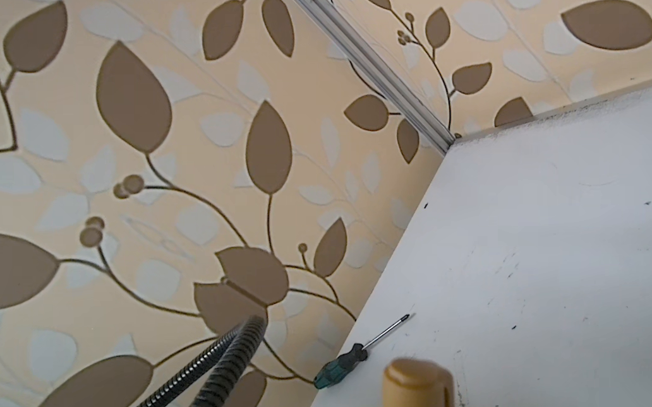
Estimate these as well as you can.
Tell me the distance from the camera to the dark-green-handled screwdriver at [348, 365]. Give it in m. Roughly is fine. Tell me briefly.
0.66 m or so.

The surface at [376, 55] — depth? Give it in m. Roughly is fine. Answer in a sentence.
It's about 0.85 m away.

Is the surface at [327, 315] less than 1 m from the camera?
yes

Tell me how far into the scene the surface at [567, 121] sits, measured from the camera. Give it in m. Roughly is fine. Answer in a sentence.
The surface at [567, 121] sits about 0.58 m away.

